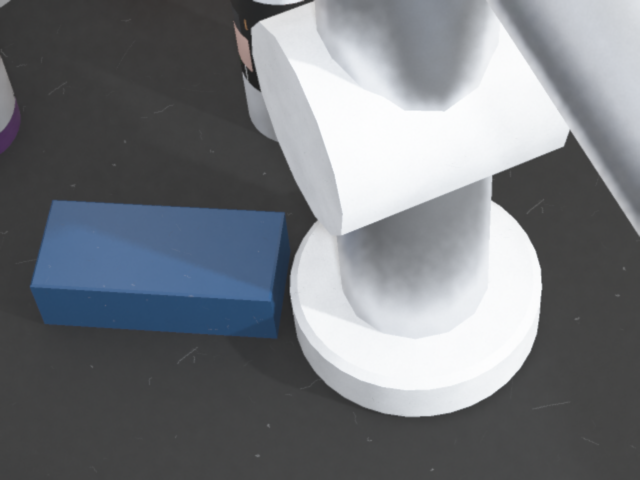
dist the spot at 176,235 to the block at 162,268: 2.1cm
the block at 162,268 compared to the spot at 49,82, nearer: the block at 162,268
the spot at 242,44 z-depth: 83.9cm
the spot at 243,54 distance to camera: 84.7cm
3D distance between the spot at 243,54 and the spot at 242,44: 0.9cm
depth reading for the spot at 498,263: 79.1cm
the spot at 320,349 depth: 77.2cm
